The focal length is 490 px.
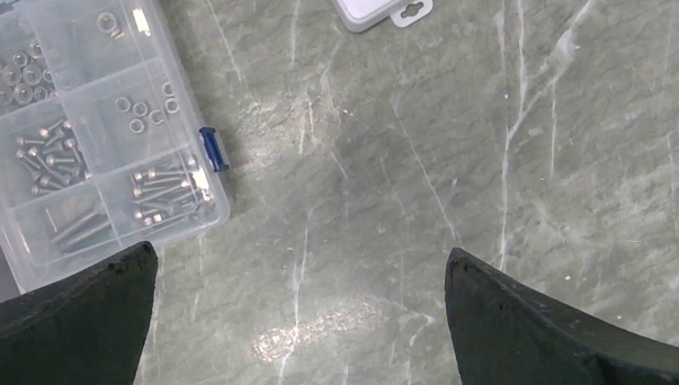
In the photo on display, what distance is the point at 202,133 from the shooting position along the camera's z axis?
27.3 centimetres

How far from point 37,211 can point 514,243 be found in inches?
11.64

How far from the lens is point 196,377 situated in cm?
33.3

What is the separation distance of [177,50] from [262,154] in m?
0.086

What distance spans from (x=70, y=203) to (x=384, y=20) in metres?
0.220

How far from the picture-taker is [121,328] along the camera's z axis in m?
0.119

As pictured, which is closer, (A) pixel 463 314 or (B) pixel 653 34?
(A) pixel 463 314

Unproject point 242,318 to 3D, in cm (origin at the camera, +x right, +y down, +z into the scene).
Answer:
(-6.6, 8.6, 32.8)

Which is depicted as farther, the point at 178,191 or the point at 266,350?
the point at 266,350

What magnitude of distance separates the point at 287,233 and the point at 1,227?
0.171 metres

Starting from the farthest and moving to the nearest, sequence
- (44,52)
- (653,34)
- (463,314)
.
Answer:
(653,34), (44,52), (463,314)

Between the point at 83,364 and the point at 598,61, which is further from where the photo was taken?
the point at 598,61

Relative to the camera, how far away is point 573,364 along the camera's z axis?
7.4cm

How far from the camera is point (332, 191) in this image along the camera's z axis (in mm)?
318

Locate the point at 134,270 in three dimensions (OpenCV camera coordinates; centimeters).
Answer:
(-5.5, 2.1, 12.8)

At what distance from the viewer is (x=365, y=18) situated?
278mm

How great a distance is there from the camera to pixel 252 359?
33.1cm

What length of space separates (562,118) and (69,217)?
1.012 ft

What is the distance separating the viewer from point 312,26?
0.307 metres

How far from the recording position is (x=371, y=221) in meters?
0.321

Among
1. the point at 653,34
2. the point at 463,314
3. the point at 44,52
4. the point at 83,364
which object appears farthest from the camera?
the point at 653,34

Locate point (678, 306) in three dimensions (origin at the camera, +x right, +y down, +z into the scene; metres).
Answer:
(0.224, 0.076, 0.327)

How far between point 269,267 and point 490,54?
0.197 m
